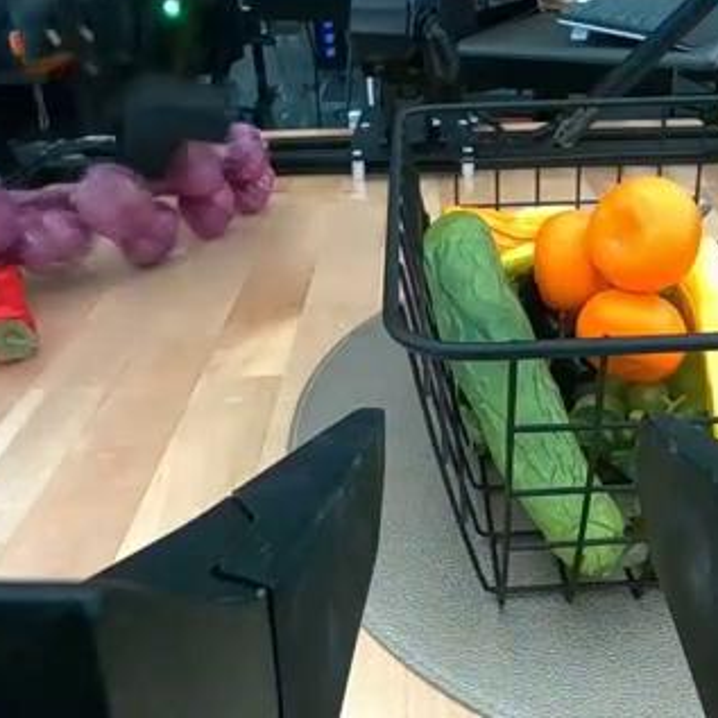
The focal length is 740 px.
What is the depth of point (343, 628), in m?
0.081
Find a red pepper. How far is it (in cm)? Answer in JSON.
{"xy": [5, 325], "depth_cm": 41.5}
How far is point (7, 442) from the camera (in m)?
0.361
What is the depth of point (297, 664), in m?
0.065
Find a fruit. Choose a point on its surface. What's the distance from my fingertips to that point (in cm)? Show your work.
Where the fingertips would meet: at (516, 445), depth ≈ 11.0 cm
Fruit: at (646, 229), depth ≈ 28.7 cm
Ahead = object depth - fingertip depth = 28.7 - 11.0 = 17.7 cm
Right of the fingertips ≈ 6.8 cm
Down from the fingertips ≈ -5.3 cm
Straight-line distance = √(ahead² + right² + down²) = √(17.7² + 6.8² + (-5.3)²) = 19.7 cm
